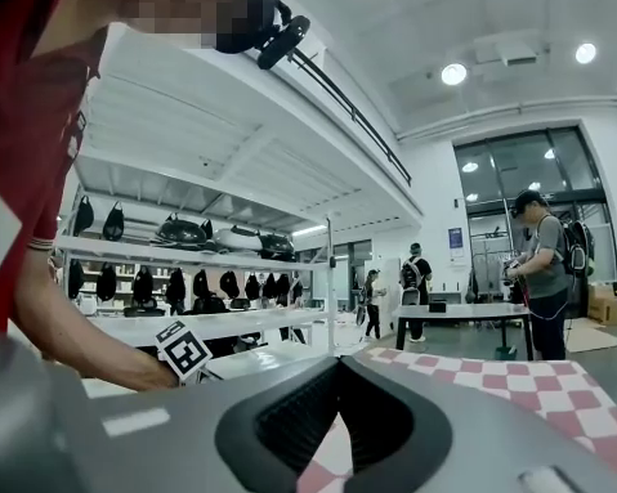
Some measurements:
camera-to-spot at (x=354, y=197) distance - 347 centimeters
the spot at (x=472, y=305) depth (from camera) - 143 centimeters
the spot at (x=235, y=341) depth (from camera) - 172 centimeters
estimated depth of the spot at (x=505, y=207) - 291 centimeters
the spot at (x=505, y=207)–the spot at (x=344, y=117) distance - 398 centimeters
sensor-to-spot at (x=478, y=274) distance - 296 centimeters
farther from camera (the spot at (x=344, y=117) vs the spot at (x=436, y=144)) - The spot at (x=436, y=144)
